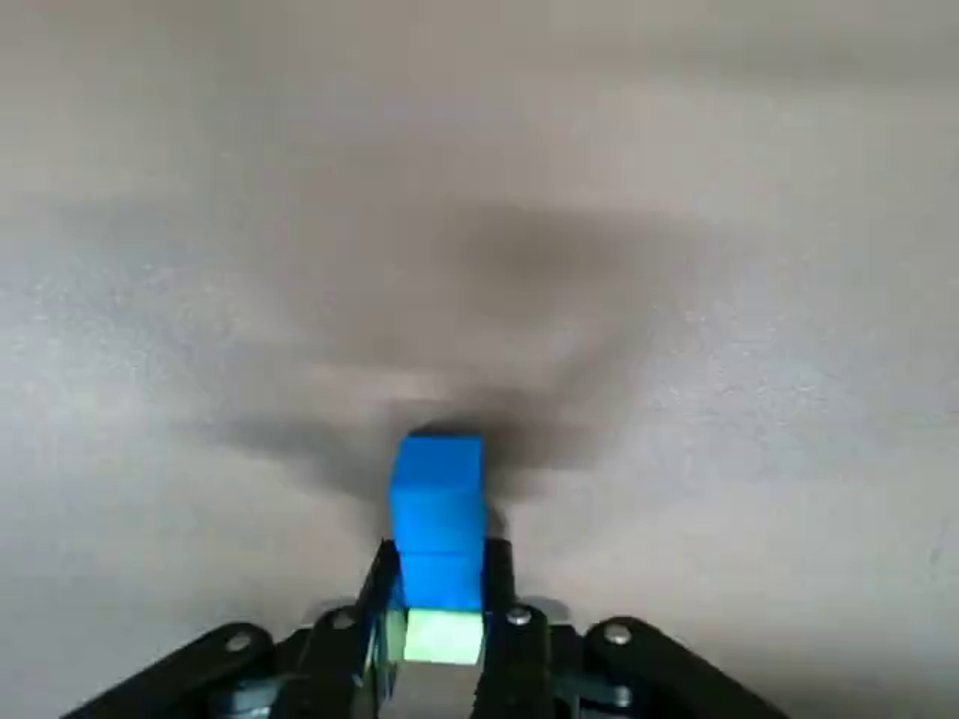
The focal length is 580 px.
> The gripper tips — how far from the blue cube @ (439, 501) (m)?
approx. 0.045 m
